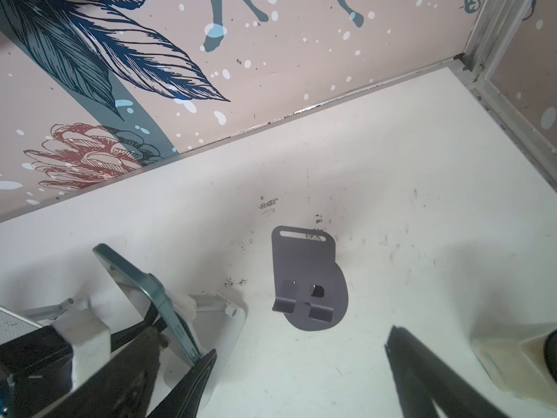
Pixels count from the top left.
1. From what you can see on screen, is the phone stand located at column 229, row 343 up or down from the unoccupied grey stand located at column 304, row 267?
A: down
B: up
A
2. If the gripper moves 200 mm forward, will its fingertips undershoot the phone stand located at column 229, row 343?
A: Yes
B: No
B
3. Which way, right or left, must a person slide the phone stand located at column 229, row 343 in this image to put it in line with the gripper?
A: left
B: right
B
